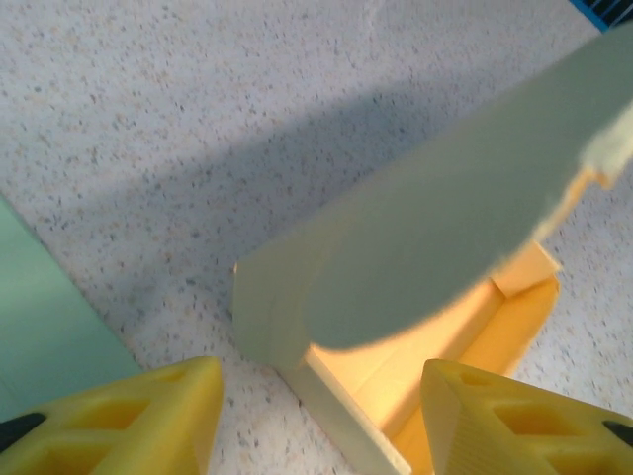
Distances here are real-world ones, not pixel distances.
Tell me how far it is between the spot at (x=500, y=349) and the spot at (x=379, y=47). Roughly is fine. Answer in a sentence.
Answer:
Measured point to point, the spot at (x=500, y=349) and the spot at (x=379, y=47) are 26 cm apart.
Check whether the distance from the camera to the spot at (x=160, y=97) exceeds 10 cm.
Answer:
yes
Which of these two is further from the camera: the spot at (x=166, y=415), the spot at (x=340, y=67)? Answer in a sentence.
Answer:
Of the spot at (x=166, y=415) and the spot at (x=340, y=67), the more remote from the camera is the spot at (x=340, y=67).
